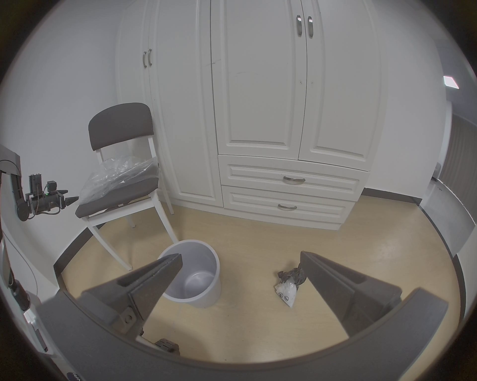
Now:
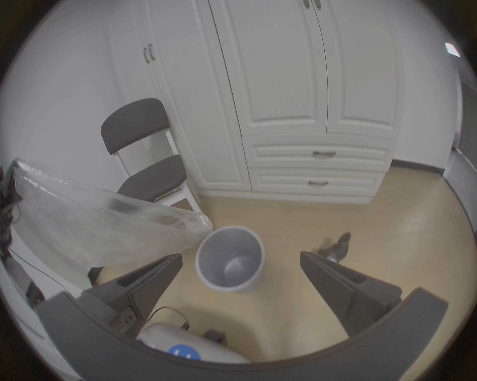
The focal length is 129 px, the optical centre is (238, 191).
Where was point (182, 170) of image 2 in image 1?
[155, 179]
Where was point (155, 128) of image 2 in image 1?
[139, 133]
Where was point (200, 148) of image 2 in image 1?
[178, 159]
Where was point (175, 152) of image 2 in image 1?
[154, 159]
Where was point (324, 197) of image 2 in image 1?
[292, 221]
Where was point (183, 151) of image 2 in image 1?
[163, 159]
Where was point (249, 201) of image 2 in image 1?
[219, 217]
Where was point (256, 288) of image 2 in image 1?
[213, 304]
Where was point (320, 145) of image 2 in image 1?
[291, 171]
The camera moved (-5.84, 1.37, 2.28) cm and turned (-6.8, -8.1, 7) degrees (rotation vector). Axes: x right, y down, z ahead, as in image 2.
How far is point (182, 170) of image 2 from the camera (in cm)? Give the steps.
Same point in image 1: (155, 179)
Lens distortion: too large to triangulate
Estimated depth ≈ 48.4 cm
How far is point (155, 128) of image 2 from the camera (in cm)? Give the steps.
Same point in image 1: (139, 133)
Lens distortion: too large to triangulate
Estimated depth ≈ 57.2 cm
